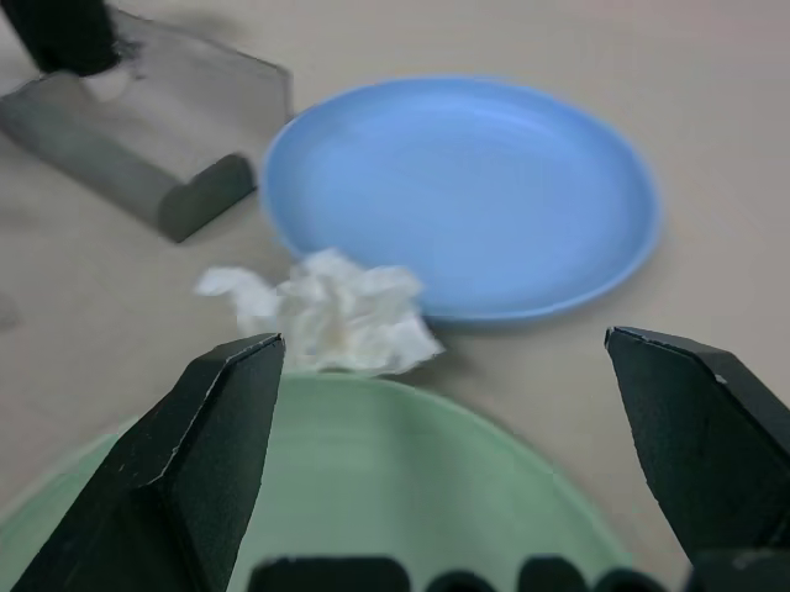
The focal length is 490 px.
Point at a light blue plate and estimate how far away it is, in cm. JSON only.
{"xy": [484, 185], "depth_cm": 26.5}
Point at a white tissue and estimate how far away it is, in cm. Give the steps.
Pixel: (343, 315)
Endpoints: (316, 370), (322, 252)
Size in pixels = √((322 - 316)² + (370 - 252)²) = 118 px
Real size ≈ 3.8 cm
Distance = focal length · real size / size in pixels = 490 · 3.8 / 118 = 15.8 cm
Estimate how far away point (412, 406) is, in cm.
15.9
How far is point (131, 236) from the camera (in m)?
0.240
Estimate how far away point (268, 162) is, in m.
0.224
